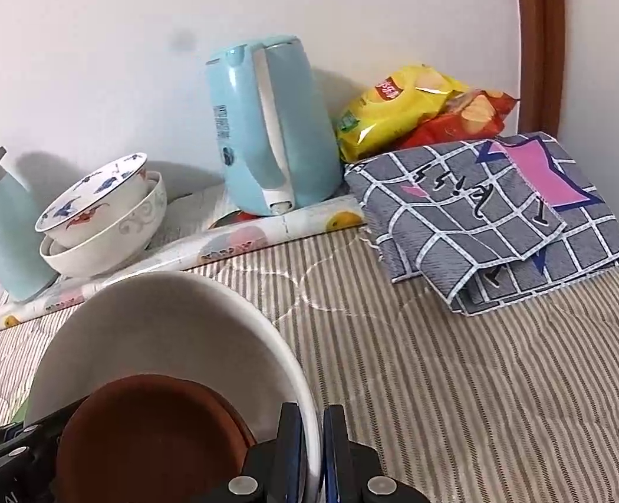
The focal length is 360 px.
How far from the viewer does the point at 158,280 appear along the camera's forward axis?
0.120m

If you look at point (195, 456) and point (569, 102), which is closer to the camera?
point (195, 456)

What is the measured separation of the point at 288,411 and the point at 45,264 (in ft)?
1.739

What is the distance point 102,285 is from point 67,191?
0.629ft

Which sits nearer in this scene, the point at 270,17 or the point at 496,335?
the point at 496,335

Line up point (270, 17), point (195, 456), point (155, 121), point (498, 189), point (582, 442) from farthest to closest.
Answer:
point (155, 121) > point (270, 17) > point (498, 189) > point (582, 442) > point (195, 456)

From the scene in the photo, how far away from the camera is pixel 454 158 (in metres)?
0.339

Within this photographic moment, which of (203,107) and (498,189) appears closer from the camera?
(498,189)

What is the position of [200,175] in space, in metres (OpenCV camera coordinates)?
(-0.166, -0.122, 0.536)

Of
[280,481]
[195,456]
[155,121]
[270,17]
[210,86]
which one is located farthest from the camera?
[155,121]

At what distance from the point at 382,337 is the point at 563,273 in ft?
0.631

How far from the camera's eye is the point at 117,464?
98mm

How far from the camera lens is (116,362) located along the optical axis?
5.21 inches

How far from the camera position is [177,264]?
1.261 feet

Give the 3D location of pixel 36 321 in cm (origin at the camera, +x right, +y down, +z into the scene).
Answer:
(-38.6, 7.7, 40.1)

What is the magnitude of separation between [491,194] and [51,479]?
15.30 inches

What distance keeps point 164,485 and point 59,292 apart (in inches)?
16.33

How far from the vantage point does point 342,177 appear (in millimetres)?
444

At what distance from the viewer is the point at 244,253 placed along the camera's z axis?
0.393m

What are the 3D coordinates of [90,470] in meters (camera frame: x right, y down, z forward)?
(-0.077, 0.071, 0.091)

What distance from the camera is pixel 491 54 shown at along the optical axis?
0.464 m

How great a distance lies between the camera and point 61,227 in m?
0.350

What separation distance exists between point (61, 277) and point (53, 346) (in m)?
0.447
